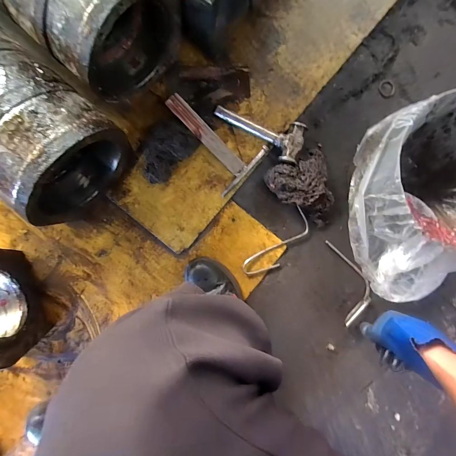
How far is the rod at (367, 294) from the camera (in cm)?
67.6
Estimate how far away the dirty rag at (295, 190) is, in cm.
65.4
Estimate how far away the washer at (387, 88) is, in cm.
69.1
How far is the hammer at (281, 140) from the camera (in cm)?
64.6
